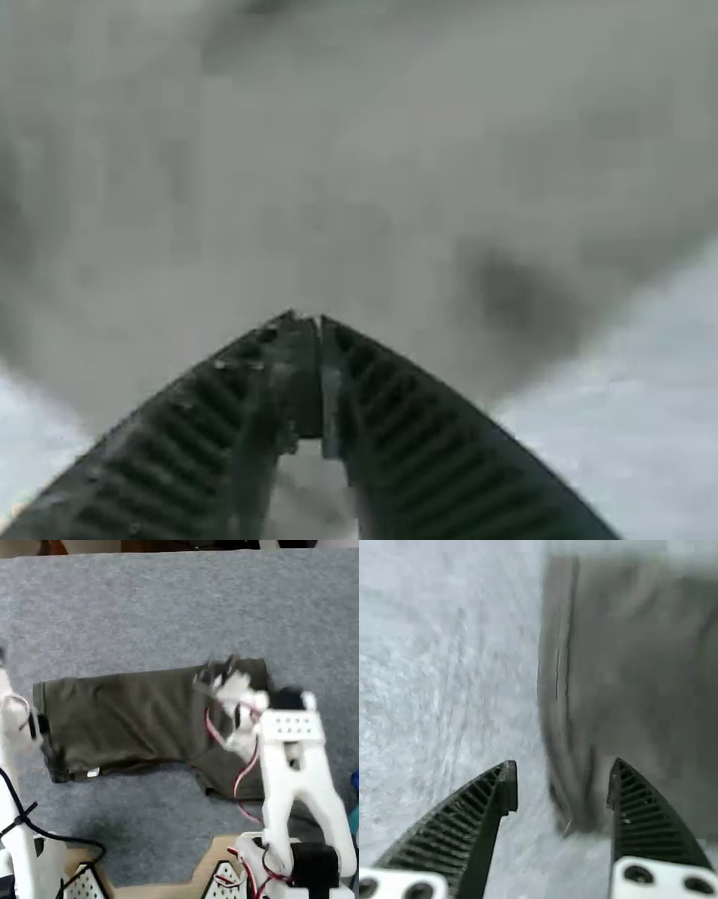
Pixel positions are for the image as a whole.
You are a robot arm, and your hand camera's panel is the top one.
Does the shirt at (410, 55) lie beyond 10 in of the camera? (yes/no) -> no
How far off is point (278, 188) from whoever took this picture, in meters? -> It's about 0.179 m away.
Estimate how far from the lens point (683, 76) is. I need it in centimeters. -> Around 17.3 cm.
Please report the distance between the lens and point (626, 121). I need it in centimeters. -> It's about 17.7 cm away.
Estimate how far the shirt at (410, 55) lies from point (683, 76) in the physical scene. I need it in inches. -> 2.1 in
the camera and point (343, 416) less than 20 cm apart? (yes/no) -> yes
